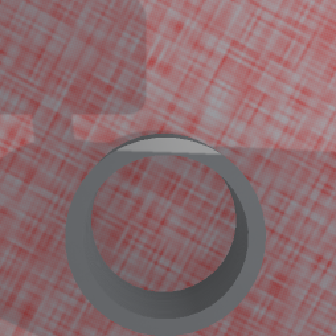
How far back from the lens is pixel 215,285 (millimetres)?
353 millimetres

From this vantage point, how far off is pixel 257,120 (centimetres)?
36.9 centimetres

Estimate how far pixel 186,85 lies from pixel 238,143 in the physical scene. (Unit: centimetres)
4.1 centimetres

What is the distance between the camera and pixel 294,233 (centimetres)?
37.5 centimetres

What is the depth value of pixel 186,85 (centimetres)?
36.7 centimetres

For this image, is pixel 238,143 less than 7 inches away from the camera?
No

